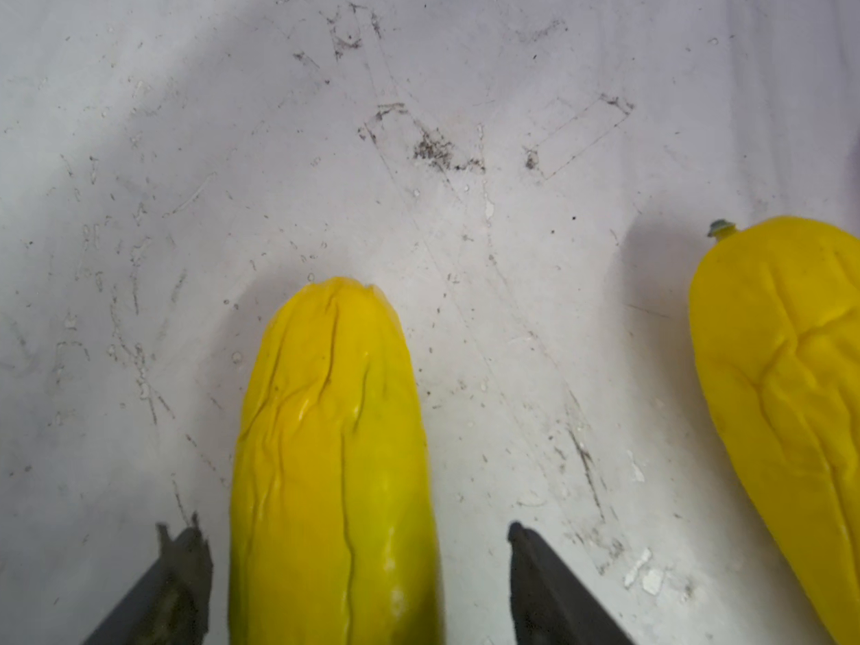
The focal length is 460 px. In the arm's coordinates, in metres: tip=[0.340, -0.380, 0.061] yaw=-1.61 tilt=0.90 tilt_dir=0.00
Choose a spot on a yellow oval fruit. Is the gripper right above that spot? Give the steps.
Yellow oval fruit: pixel (335, 618)
Where the gripper would land: (359, 562)
Offset right in the image ≈ -0.004 m
Offset up in the image ≈ -0.007 m
Image right, in the arm's axes = (cos(yaw), sin(yaw)) = (cos(-1.61), sin(-1.61)) = (-0.039, -0.999)
Image up, in the arm's axes = (-sin(yaw), cos(yaw)) = (0.999, -0.039)
Move = offset right · image right + offset up · image up = -0.004 · (-0.039, -0.999) + (-0.007) · (0.999, -0.039) = (-0.007, 0.004) m
New position = tip + move = (0.340, -0.380) + (-0.007, 0.004) = (0.333, -0.376) m
Length of the move = √((-0.007)² + 0.004²) = 0.008 m
Lined up (within 0.02 m)? 0.008 < 0.02, so yes
